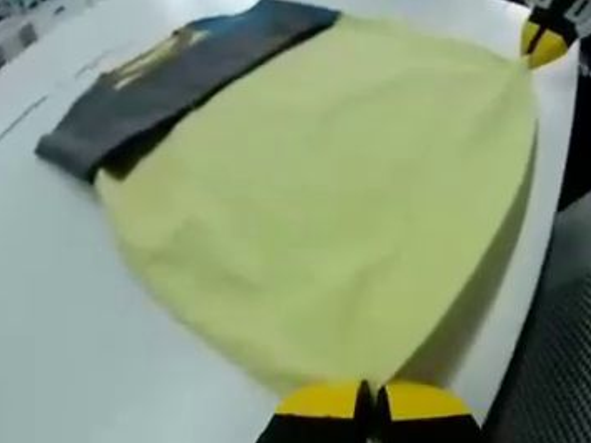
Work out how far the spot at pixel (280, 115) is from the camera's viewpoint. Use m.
Depth: 0.246 meters.

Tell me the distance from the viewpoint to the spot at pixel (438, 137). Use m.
Looks like 0.212 meters.

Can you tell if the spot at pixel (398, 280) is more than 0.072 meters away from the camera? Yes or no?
Yes

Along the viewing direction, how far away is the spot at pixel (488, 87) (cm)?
About 24.9 centimeters from the camera.

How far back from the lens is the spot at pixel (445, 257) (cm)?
Approximately 15.6 centimeters.

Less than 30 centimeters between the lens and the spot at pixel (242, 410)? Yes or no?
Yes

